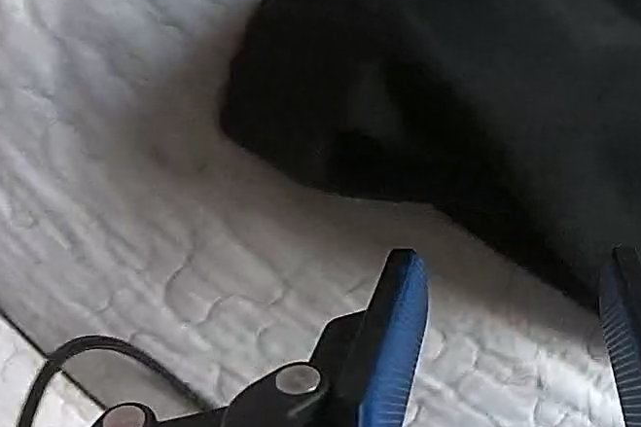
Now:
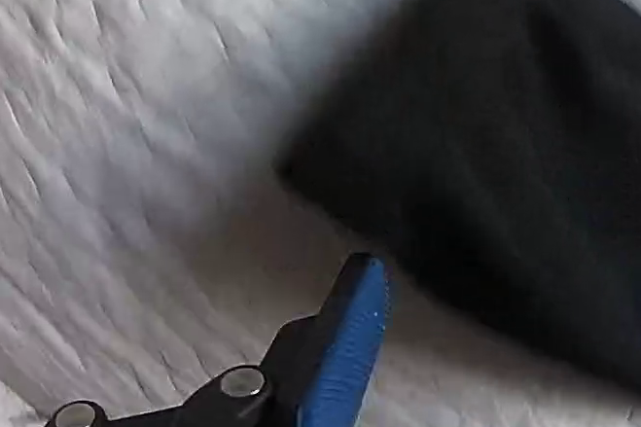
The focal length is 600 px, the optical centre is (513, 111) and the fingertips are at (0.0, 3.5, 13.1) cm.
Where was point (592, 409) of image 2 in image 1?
[551, 327]
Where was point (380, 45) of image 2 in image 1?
out of view
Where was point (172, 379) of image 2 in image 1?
[107, 240]
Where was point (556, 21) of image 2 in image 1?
out of view
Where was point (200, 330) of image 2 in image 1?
[142, 185]
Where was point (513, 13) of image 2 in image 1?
out of view
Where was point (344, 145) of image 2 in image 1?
out of view
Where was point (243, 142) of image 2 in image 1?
out of view
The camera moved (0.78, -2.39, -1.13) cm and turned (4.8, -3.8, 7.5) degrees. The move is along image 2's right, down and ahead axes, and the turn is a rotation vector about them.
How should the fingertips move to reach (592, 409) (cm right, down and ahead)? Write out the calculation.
In image 1: (551, 327)
Lens distortion: too large to triangulate
Depth ≈ 20.0 cm
Right of the camera ≈ 2.9 cm
Down from the camera ≈ 11.0 cm
Offset = (right, down, depth) − fingertips = (2.9, 11.0, 20.0) − (0.0, 3.5, 13.1) = (2.9, 7.5, 6.9) cm
If I closed now, would that point be between the fingertips? no
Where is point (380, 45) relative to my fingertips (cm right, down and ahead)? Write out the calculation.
In image 1: out of view, so can't triangulate
Depth ≈ 19.6 cm
Right of the camera = (x − centre x) × depth ÷ focal length = (380 − 513) × 19.6 ÷ 600 = -4.3 cm
Down from the camera = (y − centre y) × depth ÷ focal length = (45 − 111) × 19.6 ÷ 600 = -2.2 cm
Offset = (right, down, depth) − fingertips = (-4.3, -2.2, 19.6) − (0.0, 3.5, 13.1) = (-4.3, -5.7, 6.5) cm
If I closed now, would that point be between the fingertips? no
